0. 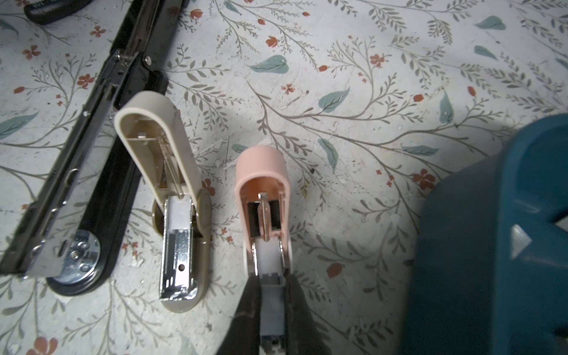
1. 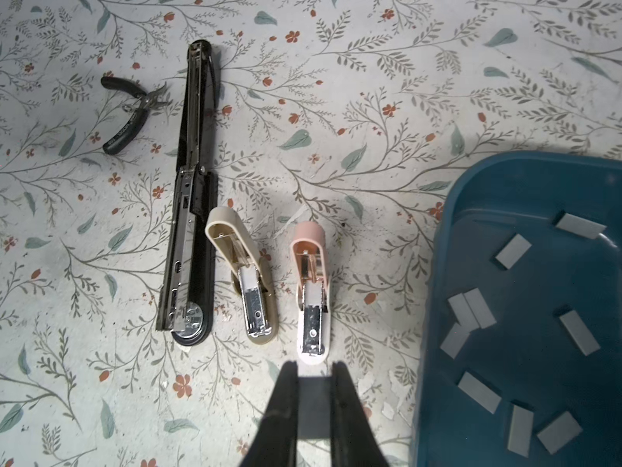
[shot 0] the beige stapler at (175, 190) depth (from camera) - 12 centimeters.
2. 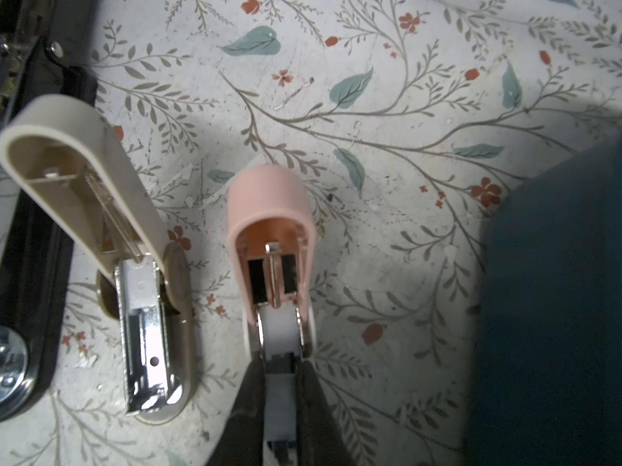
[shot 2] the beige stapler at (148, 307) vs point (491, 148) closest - The beige stapler at (148, 307).
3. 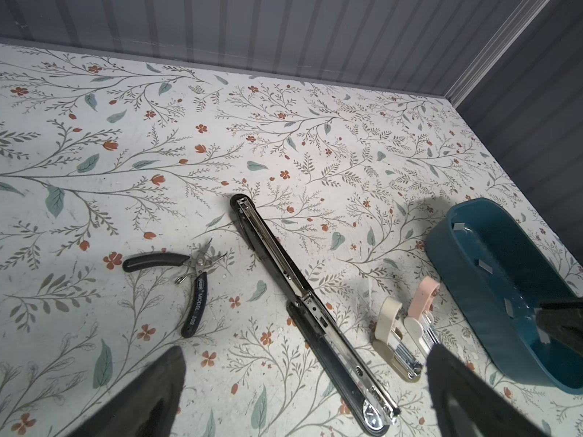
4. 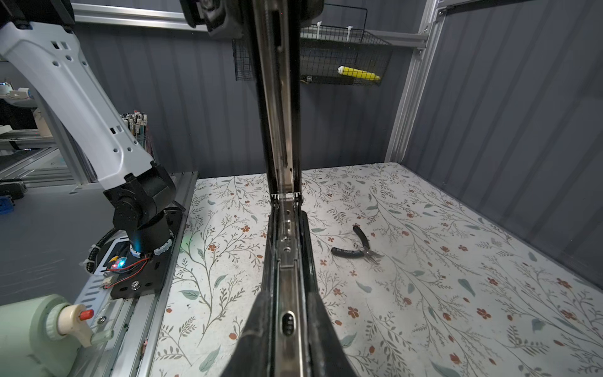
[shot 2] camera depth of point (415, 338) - 13 centimeters.
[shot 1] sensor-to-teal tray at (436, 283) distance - 15 centimeters.
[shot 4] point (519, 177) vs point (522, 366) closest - Point (522, 366).
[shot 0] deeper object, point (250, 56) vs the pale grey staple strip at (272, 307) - Point (250, 56).
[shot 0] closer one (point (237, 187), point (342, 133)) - Point (237, 187).
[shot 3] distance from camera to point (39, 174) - 29 centimeters.
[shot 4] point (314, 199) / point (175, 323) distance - 38 centimeters.
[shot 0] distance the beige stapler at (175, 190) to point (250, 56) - 13 centimeters.
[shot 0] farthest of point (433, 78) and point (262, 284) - Point (433, 78).
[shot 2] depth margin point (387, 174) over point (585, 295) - 6 centimeters.
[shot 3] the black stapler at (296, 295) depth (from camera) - 27 centimeters.
